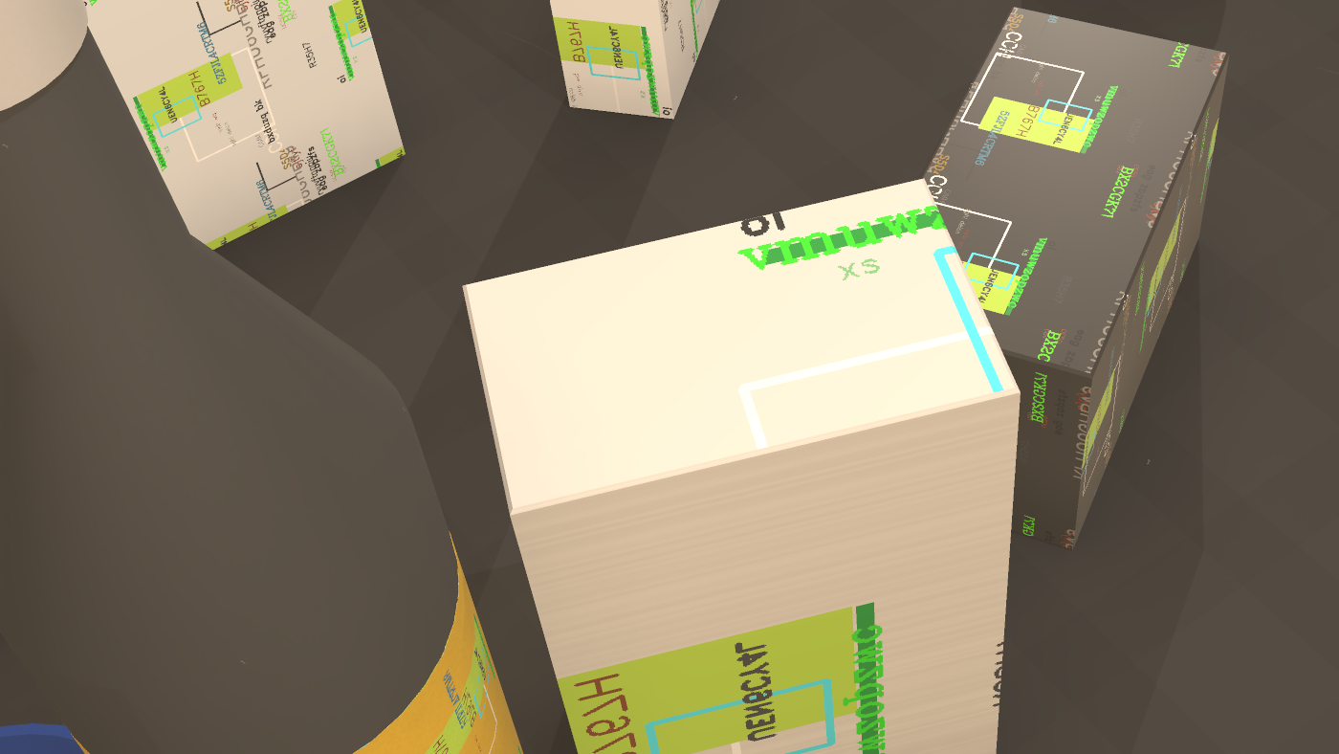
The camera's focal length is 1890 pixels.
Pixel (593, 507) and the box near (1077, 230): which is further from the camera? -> box near (1077, 230)
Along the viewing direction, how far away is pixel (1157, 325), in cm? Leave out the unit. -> 54.6
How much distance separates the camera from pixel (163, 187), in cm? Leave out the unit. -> 26.7
